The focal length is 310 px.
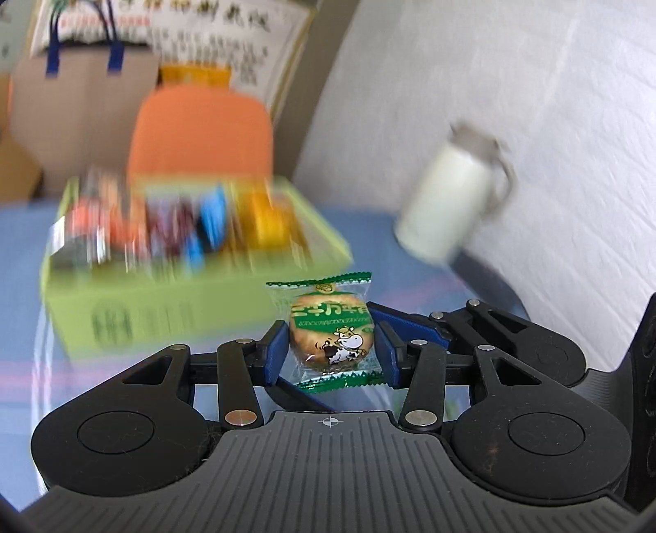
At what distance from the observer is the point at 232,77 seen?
0.849m

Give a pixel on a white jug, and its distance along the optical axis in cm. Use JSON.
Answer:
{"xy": [446, 197], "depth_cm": 50.5}

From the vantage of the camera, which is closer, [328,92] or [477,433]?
[477,433]

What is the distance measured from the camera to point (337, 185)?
980mm

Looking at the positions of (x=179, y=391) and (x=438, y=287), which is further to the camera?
(x=438, y=287)

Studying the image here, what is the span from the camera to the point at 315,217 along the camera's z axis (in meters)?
0.355

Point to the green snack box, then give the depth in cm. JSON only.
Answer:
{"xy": [122, 315], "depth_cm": 18.8}

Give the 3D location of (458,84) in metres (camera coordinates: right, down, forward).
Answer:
(0.286, -0.399, 0.585)

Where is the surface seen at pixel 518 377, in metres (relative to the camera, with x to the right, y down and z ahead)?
(0.056, 0.037, 0.076)

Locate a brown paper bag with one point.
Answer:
(82, 102)

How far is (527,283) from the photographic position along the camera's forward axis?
1.652ft

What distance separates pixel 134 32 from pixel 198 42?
22.4cm

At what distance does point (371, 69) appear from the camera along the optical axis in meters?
0.811

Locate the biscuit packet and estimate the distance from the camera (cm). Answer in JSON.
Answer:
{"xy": [330, 334], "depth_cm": 13.6}

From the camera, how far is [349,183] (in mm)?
927

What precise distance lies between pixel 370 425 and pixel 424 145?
2.403 feet

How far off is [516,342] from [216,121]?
0.713 m

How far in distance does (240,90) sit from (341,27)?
1.401 feet

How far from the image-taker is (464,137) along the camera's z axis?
18.49 inches

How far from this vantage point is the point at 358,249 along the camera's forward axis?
507mm

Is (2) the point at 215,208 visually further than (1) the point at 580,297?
No
